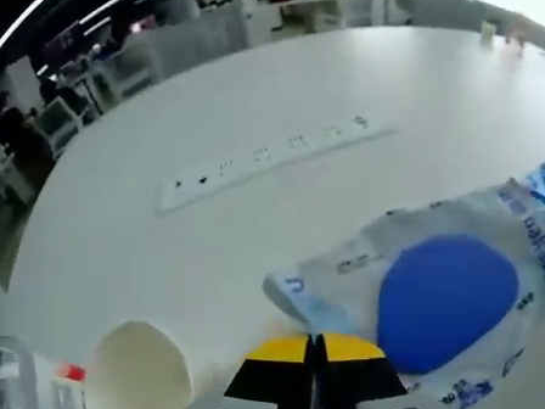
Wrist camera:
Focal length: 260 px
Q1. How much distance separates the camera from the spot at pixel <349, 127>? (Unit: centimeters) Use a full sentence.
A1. From the lens, the spot at pixel <349, 127> is about 29.2cm away.

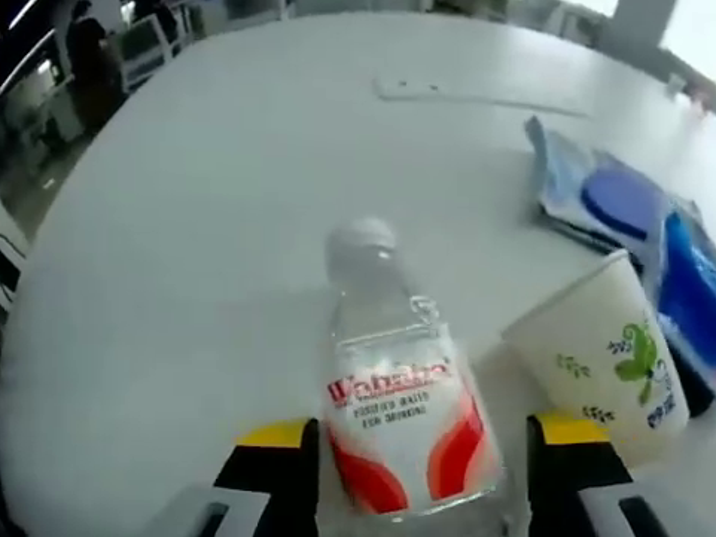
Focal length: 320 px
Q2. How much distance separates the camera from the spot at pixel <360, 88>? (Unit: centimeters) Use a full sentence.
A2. From the lens, the spot at pixel <360, 88> is about 31.1cm away.

